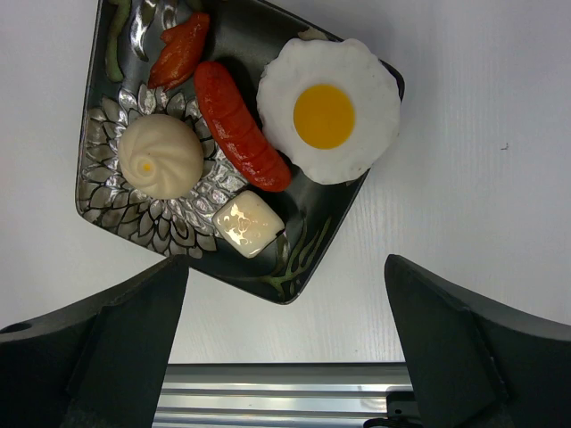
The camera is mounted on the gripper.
To push the red sausage at (235, 129) toward the fried egg at (327, 100), which side of the red sausage at (235, 129) does my hand go on, left or right, from the camera's view? Answer: left
If the red sausage at (235, 129) had been mistakenly moved to exactly where the fried egg at (327, 100) is, which way would it need to go back in the image, left or right? Answer: left
